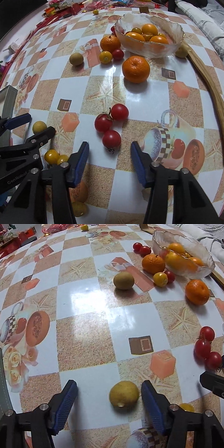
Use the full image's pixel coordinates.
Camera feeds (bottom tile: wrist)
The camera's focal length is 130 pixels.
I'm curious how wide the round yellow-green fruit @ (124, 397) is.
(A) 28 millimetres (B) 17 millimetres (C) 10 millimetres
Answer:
(A)
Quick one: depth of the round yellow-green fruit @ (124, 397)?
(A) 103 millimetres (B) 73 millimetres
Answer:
(A)
